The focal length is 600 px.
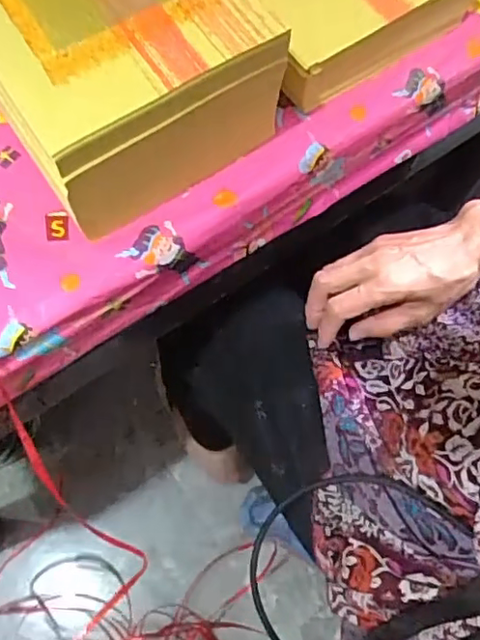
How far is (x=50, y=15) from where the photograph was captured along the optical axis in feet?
1.15

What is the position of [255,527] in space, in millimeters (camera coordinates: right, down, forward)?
(23, 320, 936)

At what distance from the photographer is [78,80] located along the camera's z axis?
0.34 metres

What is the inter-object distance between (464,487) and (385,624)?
144mm

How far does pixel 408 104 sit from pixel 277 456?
316 mm

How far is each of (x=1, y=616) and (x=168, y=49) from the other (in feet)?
3.15

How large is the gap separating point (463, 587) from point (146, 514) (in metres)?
0.75

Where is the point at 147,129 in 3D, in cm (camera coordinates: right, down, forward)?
(-5.4, -11.1, 35.0)

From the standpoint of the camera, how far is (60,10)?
1.154 ft

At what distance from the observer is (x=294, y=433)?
538mm

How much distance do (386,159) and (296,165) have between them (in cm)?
10.1

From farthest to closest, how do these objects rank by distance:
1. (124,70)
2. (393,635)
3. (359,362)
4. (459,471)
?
(359,362) > (393,635) > (459,471) > (124,70)

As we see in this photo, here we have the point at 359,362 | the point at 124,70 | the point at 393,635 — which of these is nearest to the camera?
the point at 124,70

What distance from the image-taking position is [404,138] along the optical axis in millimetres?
495

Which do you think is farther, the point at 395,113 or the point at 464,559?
the point at 395,113

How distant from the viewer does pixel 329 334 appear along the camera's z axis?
471mm

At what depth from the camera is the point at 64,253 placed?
41.4 cm

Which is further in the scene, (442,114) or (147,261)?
(442,114)

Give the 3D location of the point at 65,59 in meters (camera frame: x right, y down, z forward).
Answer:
(-0.101, -0.150, 0.344)

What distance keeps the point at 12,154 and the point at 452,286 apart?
0.34m

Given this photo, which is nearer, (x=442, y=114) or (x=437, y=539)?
(x=437, y=539)

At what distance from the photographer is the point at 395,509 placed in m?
0.43

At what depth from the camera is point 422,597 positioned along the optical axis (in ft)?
1.36
